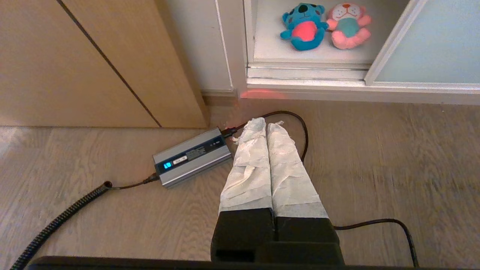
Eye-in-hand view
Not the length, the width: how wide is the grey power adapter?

Roughly 10.8 cm.

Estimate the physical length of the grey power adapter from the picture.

Roughly 22.6 cm.

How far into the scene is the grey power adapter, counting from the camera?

Roughly 75.1 cm.

